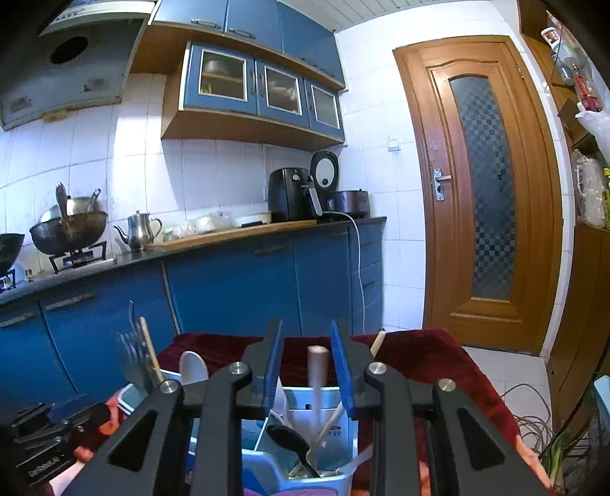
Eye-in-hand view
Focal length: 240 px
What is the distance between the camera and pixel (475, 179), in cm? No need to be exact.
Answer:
I'd say 95 cm.
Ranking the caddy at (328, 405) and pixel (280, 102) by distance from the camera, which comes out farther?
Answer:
Pixel (280, 102).
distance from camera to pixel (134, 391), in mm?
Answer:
146 mm from the camera.
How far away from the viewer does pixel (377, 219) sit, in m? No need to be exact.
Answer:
Depth: 1.32 m.
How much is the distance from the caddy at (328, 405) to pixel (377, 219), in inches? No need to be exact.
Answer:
Approximately 51 in.
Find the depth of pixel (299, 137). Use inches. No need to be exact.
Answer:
That's 49 in.
